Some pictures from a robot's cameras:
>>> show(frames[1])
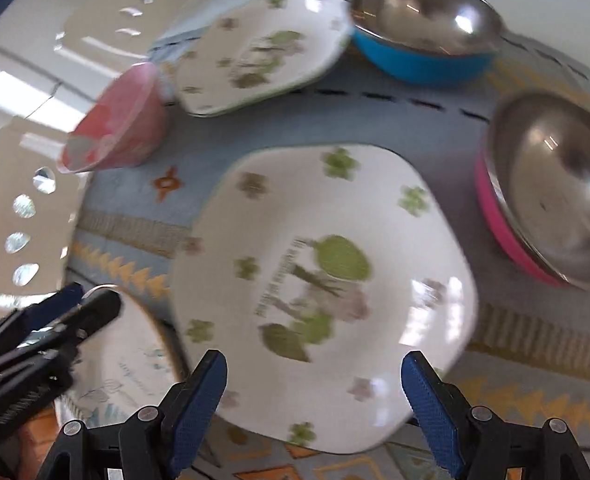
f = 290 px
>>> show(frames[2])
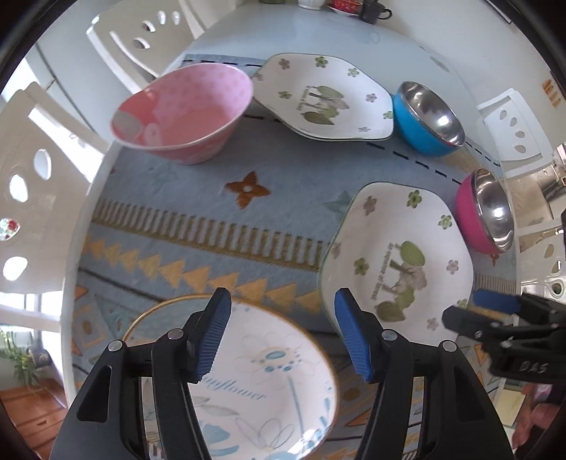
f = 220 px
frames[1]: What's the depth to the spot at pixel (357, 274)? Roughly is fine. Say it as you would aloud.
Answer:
one hundred eighty-eight millimetres
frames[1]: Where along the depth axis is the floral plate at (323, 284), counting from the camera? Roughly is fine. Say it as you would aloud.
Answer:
one hundred ninety-four millimetres
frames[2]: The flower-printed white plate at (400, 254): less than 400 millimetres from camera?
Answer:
yes
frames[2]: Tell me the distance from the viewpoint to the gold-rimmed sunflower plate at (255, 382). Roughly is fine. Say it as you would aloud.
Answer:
one hundred fifty-five millimetres
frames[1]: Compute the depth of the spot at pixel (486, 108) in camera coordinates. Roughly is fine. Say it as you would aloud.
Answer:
one hundred eighty-nine millimetres
